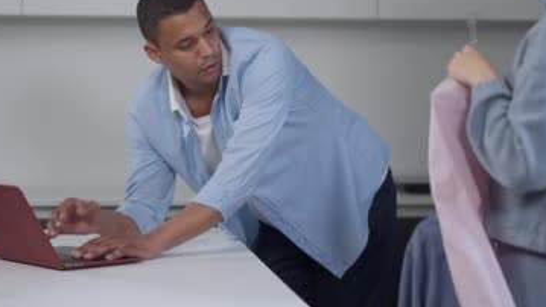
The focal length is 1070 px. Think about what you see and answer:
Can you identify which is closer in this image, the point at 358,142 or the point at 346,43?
the point at 358,142

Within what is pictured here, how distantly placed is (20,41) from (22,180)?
55 cm

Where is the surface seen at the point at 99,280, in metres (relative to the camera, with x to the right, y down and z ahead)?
(-0.32, 0.24, 2.01)

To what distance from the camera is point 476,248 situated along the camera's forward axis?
1814 mm

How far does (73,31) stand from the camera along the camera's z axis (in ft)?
13.7

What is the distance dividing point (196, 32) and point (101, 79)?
6.45 ft

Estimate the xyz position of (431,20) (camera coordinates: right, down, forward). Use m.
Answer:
(0.61, -0.51, 4.10)

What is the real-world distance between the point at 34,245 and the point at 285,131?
0.71 meters

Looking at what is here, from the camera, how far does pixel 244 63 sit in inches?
95.7

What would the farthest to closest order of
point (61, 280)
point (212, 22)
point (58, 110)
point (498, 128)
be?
point (58, 110) → point (212, 22) → point (61, 280) → point (498, 128)

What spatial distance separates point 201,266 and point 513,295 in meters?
0.64

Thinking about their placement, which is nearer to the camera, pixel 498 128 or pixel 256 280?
pixel 498 128

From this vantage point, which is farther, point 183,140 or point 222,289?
point 183,140

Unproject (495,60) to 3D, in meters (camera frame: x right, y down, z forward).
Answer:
(0.93, -0.39, 4.51)

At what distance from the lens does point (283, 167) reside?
257 cm

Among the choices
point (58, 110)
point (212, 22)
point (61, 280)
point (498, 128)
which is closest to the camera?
point (498, 128)

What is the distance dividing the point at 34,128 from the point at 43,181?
0.21 metres

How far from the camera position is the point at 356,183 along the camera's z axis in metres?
2.70

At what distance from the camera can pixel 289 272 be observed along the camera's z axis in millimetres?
2591

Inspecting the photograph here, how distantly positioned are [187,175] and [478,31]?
2.16 metres

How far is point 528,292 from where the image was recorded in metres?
1.83

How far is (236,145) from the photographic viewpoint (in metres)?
2.29

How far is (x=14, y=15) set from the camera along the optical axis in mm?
3918
